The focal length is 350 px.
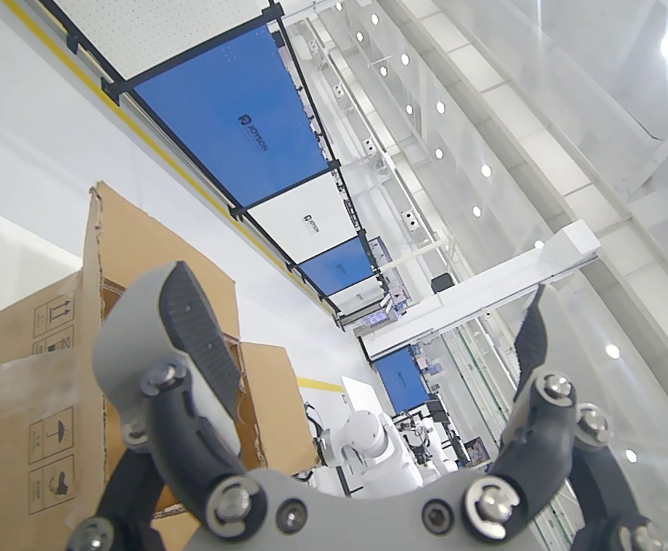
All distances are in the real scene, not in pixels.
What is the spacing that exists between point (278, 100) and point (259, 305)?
164.5 cm

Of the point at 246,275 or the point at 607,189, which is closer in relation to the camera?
the point at 246,275

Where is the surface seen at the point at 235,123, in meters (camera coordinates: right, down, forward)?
(-0.741, -1.148, 2.658)

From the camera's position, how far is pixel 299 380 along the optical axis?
319.1 centimetres

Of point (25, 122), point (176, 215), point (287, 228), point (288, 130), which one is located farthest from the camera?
point (287, 228)

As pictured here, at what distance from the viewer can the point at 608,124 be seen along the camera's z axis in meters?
4.344

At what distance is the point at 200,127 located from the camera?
2592 mm

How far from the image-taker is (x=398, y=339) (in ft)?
20.792

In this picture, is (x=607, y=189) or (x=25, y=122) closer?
(x=25, y=122)

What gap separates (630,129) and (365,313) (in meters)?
4.744

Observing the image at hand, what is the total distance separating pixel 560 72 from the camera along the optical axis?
465.4 cm

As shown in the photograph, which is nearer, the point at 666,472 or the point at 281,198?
the point at 281,198

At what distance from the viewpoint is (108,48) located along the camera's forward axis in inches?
78.67

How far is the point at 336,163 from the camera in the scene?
3.346 metres

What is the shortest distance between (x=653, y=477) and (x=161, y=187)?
7447 millimetres

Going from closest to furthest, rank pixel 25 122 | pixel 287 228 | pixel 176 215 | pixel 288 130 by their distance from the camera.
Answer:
pixel 25 122, pixel 176 215, pixel 288 130, pixel 287 228

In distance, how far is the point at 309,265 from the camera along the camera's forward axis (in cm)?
463.1

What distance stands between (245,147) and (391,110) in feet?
20.363

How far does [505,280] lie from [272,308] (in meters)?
4.157

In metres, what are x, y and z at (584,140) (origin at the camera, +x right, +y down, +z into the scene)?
(3.776, -2.045, 4.815)

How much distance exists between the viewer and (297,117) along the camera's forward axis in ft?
9.118

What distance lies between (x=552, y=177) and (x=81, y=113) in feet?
18.803

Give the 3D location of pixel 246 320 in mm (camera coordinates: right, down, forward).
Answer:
(-652, 343, 2683)
